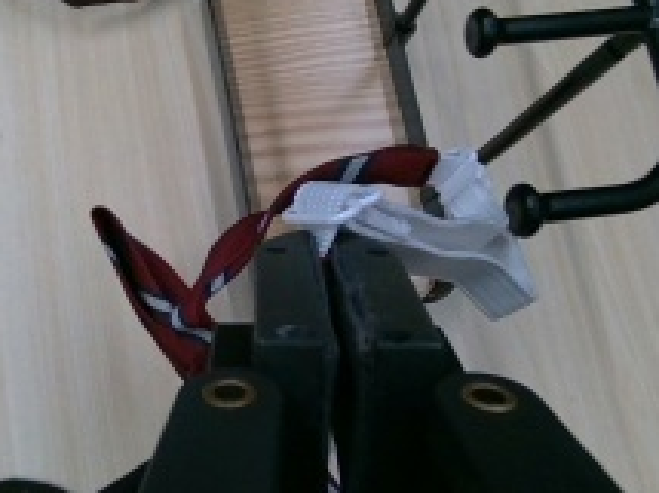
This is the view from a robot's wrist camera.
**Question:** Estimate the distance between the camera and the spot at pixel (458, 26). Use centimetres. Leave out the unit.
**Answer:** 39

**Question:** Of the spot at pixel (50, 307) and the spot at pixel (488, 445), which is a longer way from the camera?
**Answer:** spot at pixel (50, 307)

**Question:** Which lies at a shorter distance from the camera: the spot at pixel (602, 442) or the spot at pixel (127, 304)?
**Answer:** spot at pixel (127, 304)

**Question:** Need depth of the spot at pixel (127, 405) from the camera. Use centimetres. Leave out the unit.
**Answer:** 31

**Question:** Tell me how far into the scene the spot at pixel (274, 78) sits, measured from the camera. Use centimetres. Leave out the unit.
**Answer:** 35

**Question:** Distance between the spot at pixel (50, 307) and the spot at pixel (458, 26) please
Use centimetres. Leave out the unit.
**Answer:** 28

